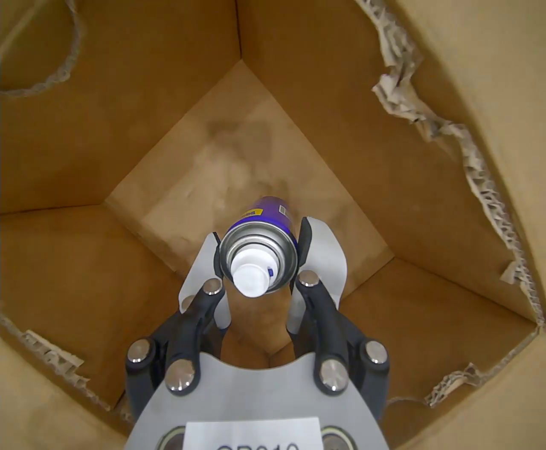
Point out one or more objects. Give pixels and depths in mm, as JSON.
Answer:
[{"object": "purple spray can", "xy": [260, 221], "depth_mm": 105}, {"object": "cardboard box", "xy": [107, 140], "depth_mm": 160}]

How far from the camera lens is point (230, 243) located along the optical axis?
104 mm

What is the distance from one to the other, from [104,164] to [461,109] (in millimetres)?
253

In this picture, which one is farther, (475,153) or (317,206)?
(317,206)

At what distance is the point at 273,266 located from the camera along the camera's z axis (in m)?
0.092

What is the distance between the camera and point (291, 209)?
0.249 m

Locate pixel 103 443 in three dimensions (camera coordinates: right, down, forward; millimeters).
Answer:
(-88, 120, 102)

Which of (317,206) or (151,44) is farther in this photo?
(317,206)

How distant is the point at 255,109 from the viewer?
0.741ft

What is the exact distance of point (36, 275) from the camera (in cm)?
12.9

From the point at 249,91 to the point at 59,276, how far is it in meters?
0.237

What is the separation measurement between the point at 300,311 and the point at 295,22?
0.511ft

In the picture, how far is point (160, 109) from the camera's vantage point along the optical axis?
0.594ft

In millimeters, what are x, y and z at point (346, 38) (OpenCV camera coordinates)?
(40, -91, 94)

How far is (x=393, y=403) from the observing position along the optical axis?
148 mm

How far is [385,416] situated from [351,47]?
0.241 m

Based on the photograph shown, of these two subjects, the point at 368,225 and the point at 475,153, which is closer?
the point at 475,153

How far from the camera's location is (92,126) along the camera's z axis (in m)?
0.137
